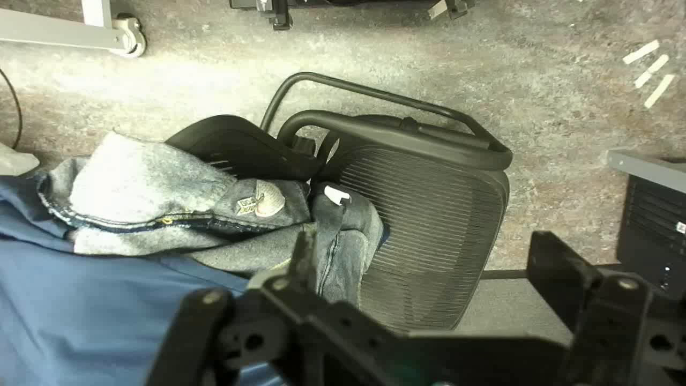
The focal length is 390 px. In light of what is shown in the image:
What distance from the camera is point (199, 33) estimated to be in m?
1.134

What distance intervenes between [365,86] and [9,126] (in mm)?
1098

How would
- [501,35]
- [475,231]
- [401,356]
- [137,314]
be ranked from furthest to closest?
[501,35], [475,231], [137,314], [401,356]

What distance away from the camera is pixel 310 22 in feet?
3.709

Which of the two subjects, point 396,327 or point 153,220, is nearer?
point 153,220

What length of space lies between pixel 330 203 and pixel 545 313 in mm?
1235

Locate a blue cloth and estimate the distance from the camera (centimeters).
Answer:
(80, 305), 31.8 centimeters

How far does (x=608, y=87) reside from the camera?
1206 millimetres

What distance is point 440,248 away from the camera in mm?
913

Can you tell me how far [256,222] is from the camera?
1.378ft

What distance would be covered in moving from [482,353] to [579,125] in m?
1.376

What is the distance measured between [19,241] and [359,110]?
3.239 feet

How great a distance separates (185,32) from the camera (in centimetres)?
113.3

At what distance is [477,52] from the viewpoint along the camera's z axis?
1166mm

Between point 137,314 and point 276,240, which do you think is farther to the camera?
point 276,240

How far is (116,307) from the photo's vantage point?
1.086 ft

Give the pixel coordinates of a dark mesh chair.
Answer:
[429, 230]

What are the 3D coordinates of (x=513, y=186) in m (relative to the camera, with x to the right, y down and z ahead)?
(0.556, -0.025, 1.302)

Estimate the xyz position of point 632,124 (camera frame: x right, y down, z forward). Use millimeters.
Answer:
(908, -220, 1245)
